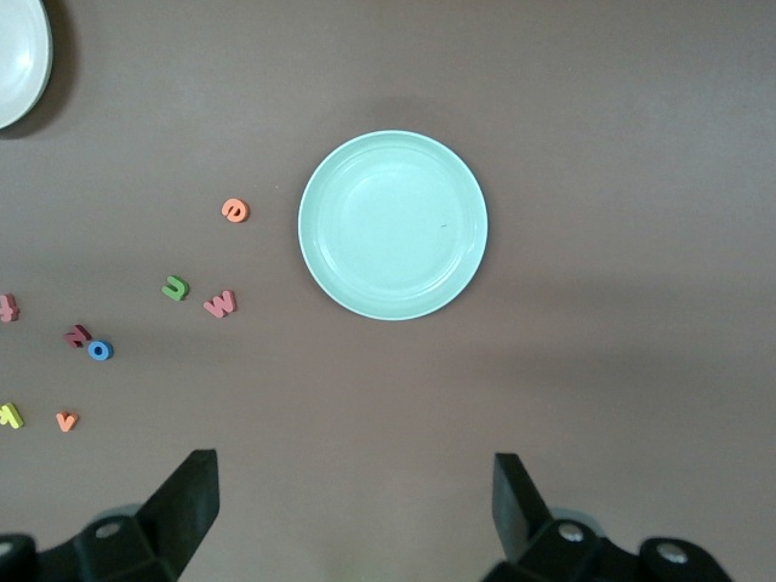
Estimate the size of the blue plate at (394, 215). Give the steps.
Physical size ≈ 19.9 cm
Opposite edges: (392, 131), (392, 319)
Size in the image = 319 - 131 = 188 px
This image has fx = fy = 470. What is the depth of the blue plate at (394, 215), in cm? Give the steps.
Depth = focal length · physical size / size in the image = 470 · 19.9 / 188 = 49.8 cm
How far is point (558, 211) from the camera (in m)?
0.50
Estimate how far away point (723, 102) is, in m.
0.47
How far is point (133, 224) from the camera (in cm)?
53.3
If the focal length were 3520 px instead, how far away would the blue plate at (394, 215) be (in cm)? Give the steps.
Depth = focal length · physical size / size in the image = 3520 · 19.9 / 188 = 372.6 cm
